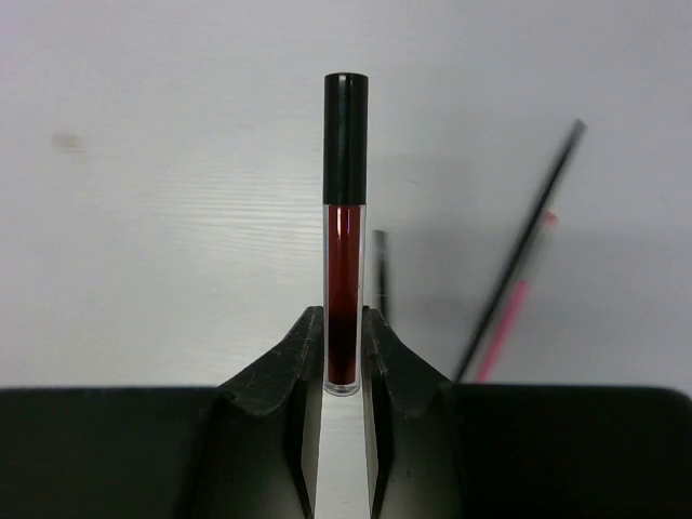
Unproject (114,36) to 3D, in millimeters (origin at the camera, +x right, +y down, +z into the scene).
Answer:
(-132, -128, 244)

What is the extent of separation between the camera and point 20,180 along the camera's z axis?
0.25 m

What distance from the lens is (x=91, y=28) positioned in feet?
0.80

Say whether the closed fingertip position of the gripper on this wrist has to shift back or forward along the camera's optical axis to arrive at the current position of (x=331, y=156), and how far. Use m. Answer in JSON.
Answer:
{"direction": "back", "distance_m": 0.022}

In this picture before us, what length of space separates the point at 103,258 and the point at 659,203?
30.5cm

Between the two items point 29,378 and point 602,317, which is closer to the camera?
point 602,317

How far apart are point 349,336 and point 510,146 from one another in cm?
14.6

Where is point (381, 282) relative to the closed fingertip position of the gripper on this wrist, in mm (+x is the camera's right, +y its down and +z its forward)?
(21, -7, 81)

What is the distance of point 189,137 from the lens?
241 mm

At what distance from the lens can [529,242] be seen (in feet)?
0.72

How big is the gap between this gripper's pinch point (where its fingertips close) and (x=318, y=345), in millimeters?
36

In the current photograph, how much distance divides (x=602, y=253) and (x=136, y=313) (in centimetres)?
25.9

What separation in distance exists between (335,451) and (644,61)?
262mm

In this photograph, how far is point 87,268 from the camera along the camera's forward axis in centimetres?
25.0

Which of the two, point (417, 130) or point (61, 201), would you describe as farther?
point (61, 201)

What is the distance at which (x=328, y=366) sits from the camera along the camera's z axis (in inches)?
5.61

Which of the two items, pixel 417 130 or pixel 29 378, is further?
pixel 29 378

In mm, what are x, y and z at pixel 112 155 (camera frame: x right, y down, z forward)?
(-133, -60, 246)

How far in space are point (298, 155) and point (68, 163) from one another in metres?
0.14

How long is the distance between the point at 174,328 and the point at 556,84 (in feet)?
0.81

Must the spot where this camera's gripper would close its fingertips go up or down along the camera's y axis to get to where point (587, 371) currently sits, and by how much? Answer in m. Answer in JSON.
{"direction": "down", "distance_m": 0.039}

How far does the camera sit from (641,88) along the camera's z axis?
0.703 feet

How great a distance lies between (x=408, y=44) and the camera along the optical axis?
226 mm

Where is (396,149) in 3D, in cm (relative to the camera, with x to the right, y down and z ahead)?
(2.9, -5.8, 22.8)

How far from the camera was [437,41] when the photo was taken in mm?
224
